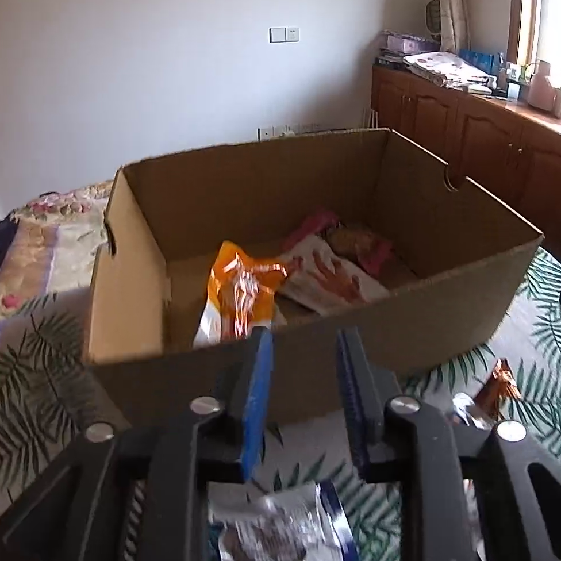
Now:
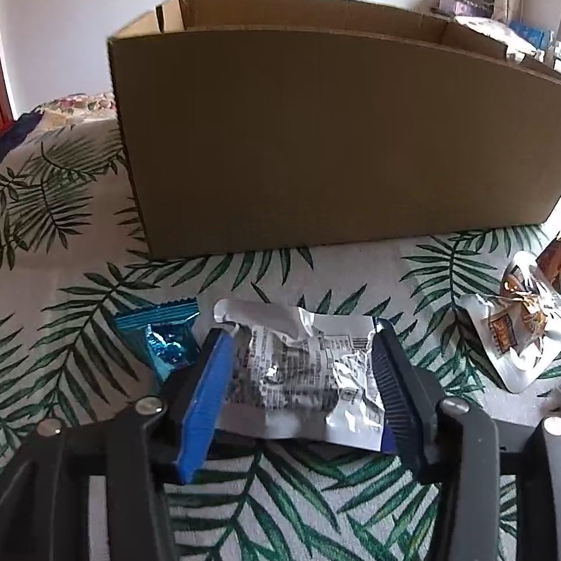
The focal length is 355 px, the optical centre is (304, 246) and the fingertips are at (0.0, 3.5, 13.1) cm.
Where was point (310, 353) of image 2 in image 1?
[279, 531]
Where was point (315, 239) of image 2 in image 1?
[281, 422]
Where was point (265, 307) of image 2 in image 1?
[241, 506]
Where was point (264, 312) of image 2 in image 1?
[241, 510]
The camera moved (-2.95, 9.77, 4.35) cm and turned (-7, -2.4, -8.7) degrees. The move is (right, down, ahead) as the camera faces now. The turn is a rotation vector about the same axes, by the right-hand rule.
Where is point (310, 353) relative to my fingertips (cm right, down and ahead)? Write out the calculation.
Match in image 1: (279, 531)
Lens distortion: too large to triangulate
Depth: about 13.4 cm
Right of the camera: about 0.2 cm
Down from the camera: about 4.2 cm
Offset = (right, down, depth) - fingertips = (0.2, 4.2, 13.4) - (0.0, 3.5, 13.1) = (0.2, 0.7, 0.3) cm
Is that point where the fingertips would close? yes
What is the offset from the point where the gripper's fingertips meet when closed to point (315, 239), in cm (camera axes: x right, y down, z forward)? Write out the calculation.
Match in image 1: (281, 422)
Lens distortion: too large to triangulate
Depth: about 20.2 cm
Right of the camera = (x - centre x) * depth / focal length = (315 - 304) * 20.2 / 355 = 0.6 cm
Down from the camera = (y - centre y) * depth / focal length = (239 - 246) * 20.2 / 355 = -0.4 cm
Offset = (right, down, depth) - fingertips = (0.6, -0.4, 20.2) - (0.0, 3.5, 13.1) = (0.6, -3.9, 7.1) cm
Is that point where the fingertips would close? no
